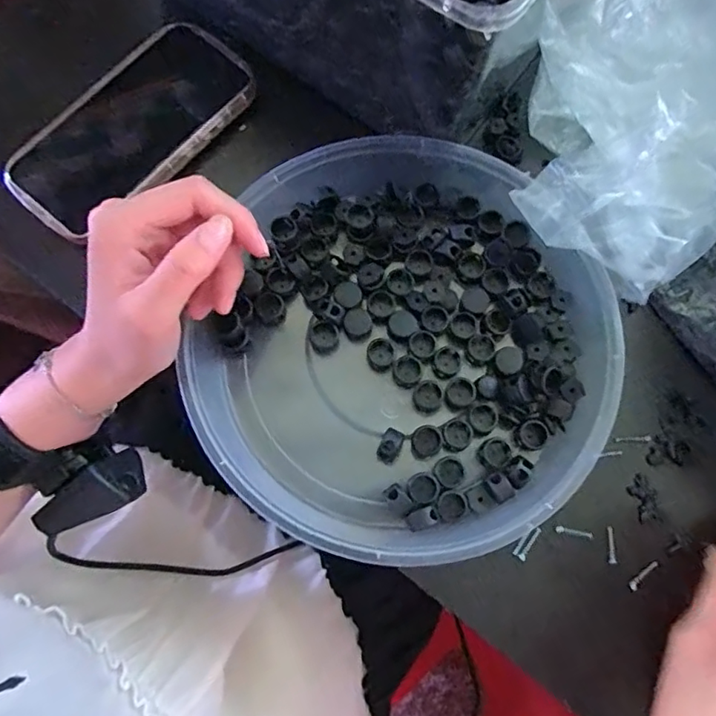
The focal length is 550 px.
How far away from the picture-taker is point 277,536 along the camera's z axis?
503mm

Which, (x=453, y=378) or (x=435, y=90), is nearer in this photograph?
(x=435, y=90)

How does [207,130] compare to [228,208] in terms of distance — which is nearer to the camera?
[228,208]

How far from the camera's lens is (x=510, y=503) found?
0.291m

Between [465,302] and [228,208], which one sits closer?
[228,208]

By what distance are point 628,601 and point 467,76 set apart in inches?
11.35

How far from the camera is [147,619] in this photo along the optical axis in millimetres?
383

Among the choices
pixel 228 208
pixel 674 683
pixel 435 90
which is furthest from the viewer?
pixel 435 90

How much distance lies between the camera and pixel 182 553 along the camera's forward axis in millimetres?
465

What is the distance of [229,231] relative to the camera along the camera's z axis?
256 millimetres

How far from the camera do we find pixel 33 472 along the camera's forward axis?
12.51 inches

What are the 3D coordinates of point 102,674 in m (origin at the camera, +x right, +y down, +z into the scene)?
(-0.139, 0.173, 0.316)

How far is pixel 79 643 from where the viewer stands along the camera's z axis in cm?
32.1

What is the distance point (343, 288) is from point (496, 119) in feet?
0.517

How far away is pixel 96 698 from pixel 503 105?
0.419 metres

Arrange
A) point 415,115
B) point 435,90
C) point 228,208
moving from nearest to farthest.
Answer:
point 228,208 < point 435,90 < point 415,115

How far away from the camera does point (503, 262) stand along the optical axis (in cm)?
32.7

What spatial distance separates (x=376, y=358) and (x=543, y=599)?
16.3 centimetres

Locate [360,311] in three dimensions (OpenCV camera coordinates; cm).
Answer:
(0.3, -2.8, 32.3)

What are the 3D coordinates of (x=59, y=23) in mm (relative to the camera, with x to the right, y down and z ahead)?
(-202, -229, 385)

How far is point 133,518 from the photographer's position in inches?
18.55

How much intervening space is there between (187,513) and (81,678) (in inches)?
7.77

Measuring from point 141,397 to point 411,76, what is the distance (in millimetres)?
451
